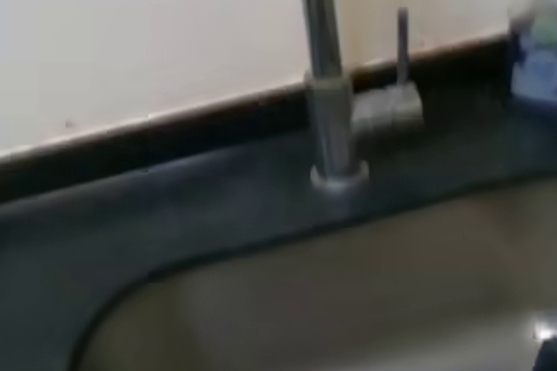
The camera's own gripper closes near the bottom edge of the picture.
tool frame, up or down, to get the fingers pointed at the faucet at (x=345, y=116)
Down
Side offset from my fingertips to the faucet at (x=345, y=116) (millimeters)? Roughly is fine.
Right by 65 mm
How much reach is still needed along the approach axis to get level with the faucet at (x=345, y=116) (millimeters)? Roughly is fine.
Approximately 347 mm
